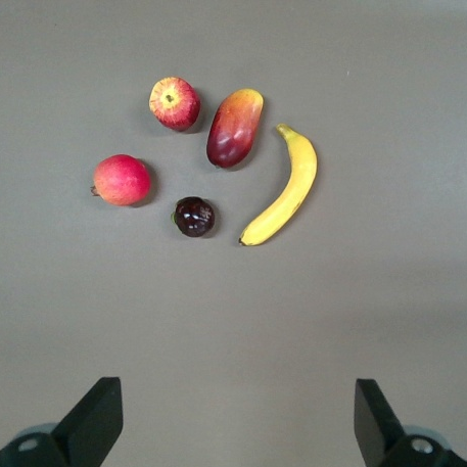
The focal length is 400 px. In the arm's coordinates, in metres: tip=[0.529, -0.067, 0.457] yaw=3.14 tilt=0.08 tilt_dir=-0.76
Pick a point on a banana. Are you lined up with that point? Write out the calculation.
Banana: pixel (276, 215)
Going straight down, the gripper lands at: (274, 278)
Gap right in the picture ≈ 0.007 m
Gap up in the picture ≈ 0.099 m
Picture right, in the arm's axes = (cos(yaw), sin(yaw)) = (cos(3.14), sin(3.14)) = (-1.000, 0.002)
Picture up, in the arm's axes = (-sin(yaw), cos(yaw)) = (-0.002, -1.000)
Move = gap right · picture right + gap up · picture up = 0.007 · (-1.000, 0.002) + 0.099 · (-0.002, -1.000) = (-0.007, -0.099) m
Target = tip + move = (0.529, -0.067) + (-0.007, -0.099) = (0.522, -0.166) m
Length of the move = √((-0.007)² + (-0.099)²) = 0.099 m
Lined up (within 0.02 m)? 0.099 ≥ 0.02, so no
